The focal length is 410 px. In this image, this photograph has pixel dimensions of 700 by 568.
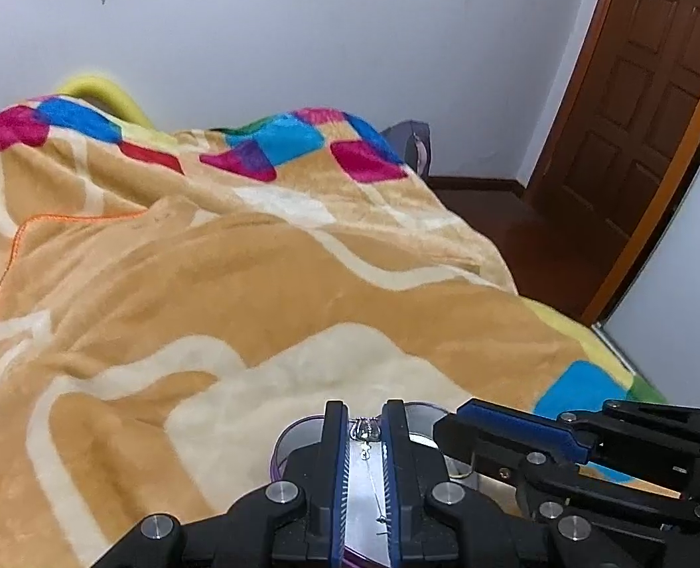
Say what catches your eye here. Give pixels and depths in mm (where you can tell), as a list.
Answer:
- thin silver necklace [374,480]
- brown door [645,69]: 1270 mm

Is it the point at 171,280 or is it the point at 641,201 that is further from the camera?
the point at 641,201

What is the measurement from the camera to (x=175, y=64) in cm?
107.8

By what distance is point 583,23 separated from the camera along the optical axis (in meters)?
1.475

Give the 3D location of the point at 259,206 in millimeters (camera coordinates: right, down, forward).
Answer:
(-118, -102, 517)

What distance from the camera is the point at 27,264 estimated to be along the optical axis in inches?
12.23

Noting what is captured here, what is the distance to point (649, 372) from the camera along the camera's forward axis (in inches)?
39.03

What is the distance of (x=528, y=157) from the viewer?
6.642 ft

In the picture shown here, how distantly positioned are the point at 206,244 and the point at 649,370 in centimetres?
127.6

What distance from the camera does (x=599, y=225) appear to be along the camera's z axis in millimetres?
1675

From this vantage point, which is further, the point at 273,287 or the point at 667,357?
the point at 667,357

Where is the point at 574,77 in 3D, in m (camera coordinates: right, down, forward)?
(1.101, -1.059, 1.631)

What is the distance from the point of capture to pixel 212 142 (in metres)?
0.674

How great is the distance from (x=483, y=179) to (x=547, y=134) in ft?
1.454

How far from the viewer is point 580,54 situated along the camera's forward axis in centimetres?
155.1

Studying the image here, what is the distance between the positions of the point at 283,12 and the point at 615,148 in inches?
59.42

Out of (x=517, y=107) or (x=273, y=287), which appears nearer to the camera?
(x=273, y=287)

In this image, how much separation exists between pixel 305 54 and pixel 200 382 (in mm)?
1333
